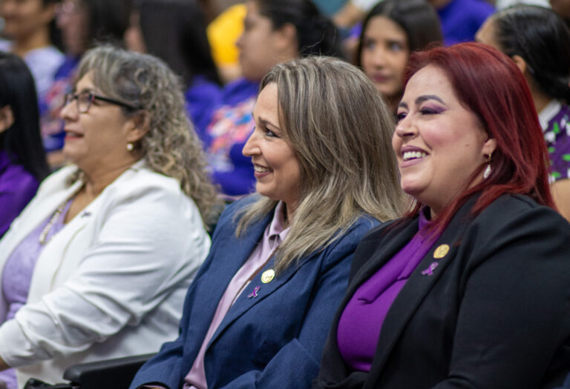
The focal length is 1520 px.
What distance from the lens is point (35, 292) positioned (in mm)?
5340

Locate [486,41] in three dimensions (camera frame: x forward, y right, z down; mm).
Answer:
(5570, 739, -564)

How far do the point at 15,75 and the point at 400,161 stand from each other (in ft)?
11.1

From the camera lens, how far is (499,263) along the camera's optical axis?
2.88 meters

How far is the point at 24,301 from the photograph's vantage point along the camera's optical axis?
560 cm

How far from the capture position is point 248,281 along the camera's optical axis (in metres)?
4.36

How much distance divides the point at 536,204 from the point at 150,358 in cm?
196

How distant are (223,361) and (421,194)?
968 mm

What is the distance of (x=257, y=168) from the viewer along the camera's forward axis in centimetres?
434

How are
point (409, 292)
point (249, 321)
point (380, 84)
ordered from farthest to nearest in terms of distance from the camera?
point (380, 84) → point (249, 321) → point (409, 292)

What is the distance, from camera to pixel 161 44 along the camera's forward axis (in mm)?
9414

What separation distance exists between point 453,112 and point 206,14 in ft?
31.1

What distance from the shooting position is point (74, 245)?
17.5 ft

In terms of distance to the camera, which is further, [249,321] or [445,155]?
[249,321]

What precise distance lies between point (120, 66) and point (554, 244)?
3.12 m

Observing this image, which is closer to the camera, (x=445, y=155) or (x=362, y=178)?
(x=445, y=155)

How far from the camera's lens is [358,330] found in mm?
3375

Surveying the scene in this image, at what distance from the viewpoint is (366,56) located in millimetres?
7285

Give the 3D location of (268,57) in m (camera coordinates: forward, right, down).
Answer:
(7.89, -0.09, -0.71)

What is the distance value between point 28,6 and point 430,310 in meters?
8.92

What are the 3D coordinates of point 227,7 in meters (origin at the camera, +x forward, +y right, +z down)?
(13.42, -0.51, -1.65)

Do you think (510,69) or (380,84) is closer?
(510,69)

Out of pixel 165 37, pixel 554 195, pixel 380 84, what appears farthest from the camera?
pixel 165 37
